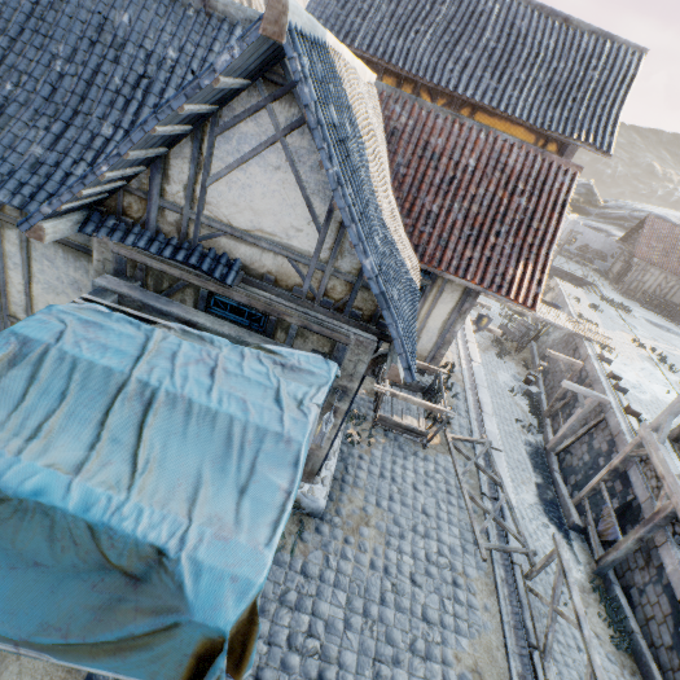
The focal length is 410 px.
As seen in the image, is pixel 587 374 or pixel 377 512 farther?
pixel 587 374

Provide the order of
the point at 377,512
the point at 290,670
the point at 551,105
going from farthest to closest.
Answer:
the point at 551,105
the point at 377,512
the point at 290,670

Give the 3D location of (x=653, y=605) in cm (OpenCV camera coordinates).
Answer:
(739, 627, 954)

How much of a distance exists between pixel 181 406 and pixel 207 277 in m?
2.22

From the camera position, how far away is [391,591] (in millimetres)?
6384

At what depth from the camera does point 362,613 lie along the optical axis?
19.5 feet

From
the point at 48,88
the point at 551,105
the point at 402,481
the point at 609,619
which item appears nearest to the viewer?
the point at 48,88

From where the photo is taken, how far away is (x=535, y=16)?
1337 cm

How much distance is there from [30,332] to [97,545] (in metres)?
2.36

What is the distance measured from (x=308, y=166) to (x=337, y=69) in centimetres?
148

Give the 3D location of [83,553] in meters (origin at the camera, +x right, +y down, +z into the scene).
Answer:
(-1.82, 1.52, 2.88)

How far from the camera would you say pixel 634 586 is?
10345mm

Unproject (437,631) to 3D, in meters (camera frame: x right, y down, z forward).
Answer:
(1.47, 4.41, 6.09)

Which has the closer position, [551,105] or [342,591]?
[342,591]

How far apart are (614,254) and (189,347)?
44164 millimetres

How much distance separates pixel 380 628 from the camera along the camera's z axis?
19.2ft

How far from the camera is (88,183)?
4.61 metres

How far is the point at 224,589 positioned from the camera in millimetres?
2719

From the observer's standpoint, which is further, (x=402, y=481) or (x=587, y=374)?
(x=587, y=374)

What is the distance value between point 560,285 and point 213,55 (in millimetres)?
28140

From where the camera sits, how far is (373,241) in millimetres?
5073

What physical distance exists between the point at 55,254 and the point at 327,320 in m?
4.32

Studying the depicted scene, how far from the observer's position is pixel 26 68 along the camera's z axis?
6.00 m
